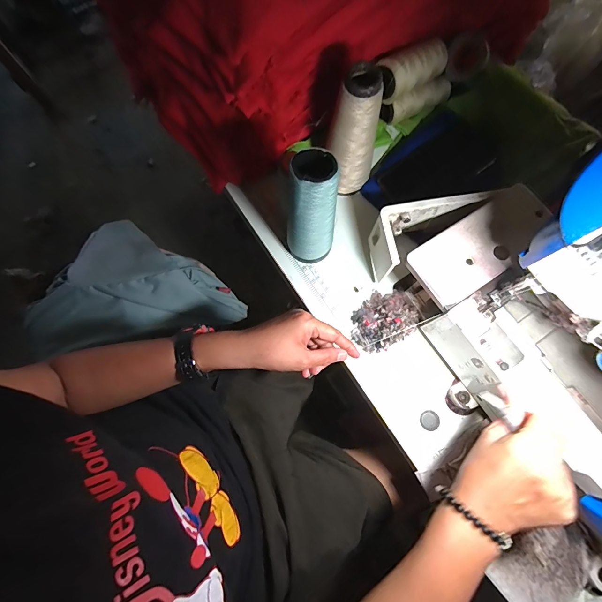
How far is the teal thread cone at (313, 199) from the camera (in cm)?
40.4
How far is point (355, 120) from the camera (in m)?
0.408
